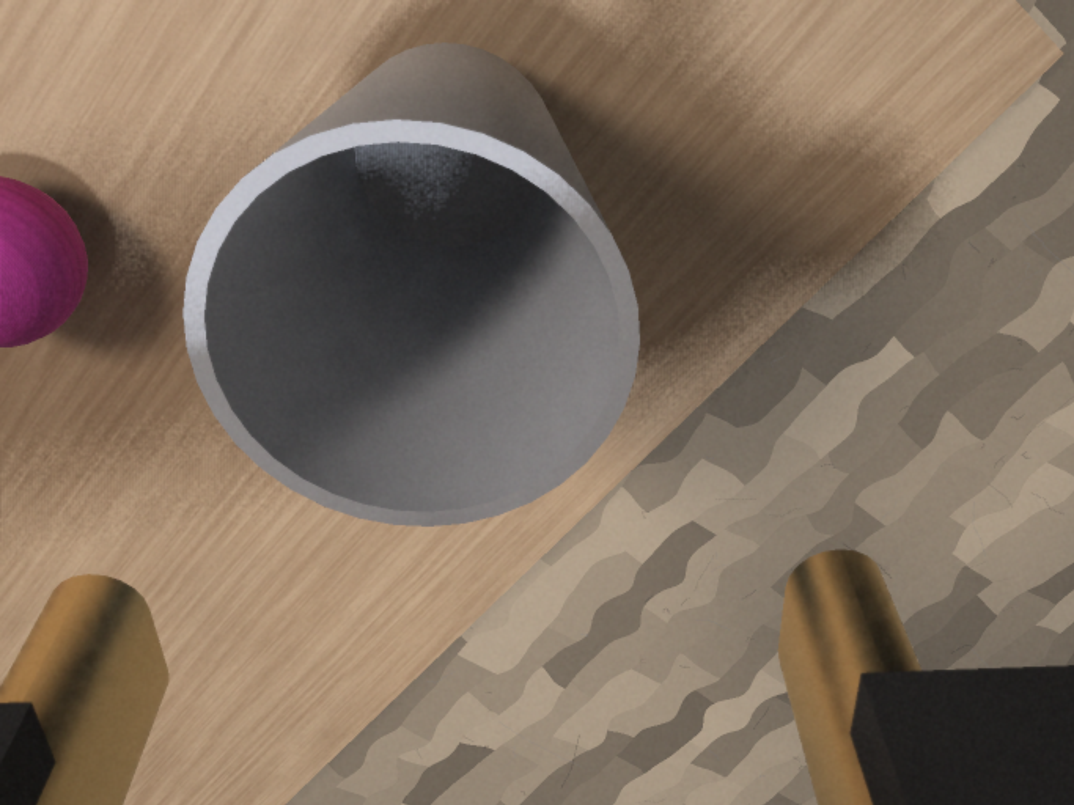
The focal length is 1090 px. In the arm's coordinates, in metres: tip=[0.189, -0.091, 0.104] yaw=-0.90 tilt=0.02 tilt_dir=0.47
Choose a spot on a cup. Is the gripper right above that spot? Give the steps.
Cup: pixel (415, 301)
Where the gripper would land: (496, 217)
Gap right in the picture ≈ -0.017 m
Gap up in the picture ≈ -0.008 m
Picture right, in the arm's axes = (cos(yaw), sin(yaw)) = (cos(-0.90), sin(-0.90)) = (0.622, -0.783)
Picture up, in the arm's axes = (-sin(yaw), cos(yaw)) = (0.783, 0.622)
Move = gap right · picture right + gap up · picture up = -0.017 · (0.622, -0.783) + (-0.008) · (0.783, 0.622) = (-0.017, 0.008) m
Target = tip + move = (0.189, -0.091) + (-0.017, 0.008) = (0.172, -0.083) m
Distance to move = √((-0.017)² + 0.008²) = 0.019 m
Lined up (within 0.02 m)? 0.019 < 0.02, so yes
